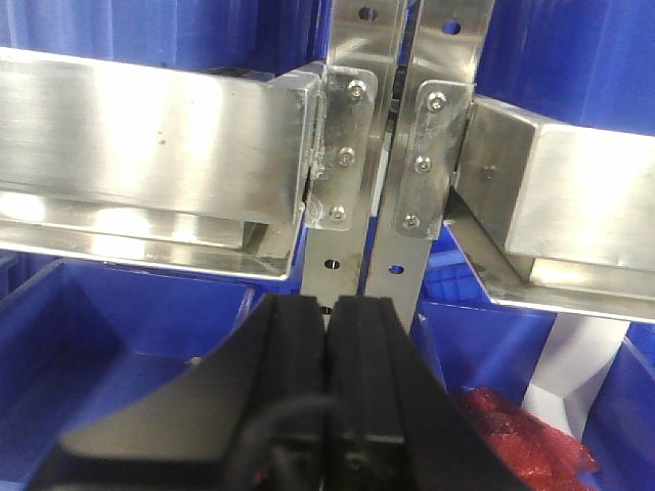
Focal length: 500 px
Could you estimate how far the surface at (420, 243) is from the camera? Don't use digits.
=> Forty-two centimetres.
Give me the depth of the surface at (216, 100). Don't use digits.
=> Twenty-three centimetres.
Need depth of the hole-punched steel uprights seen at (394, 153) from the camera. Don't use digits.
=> Thirty-nine centimetres.
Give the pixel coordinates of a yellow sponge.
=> Yellow sponge not found.
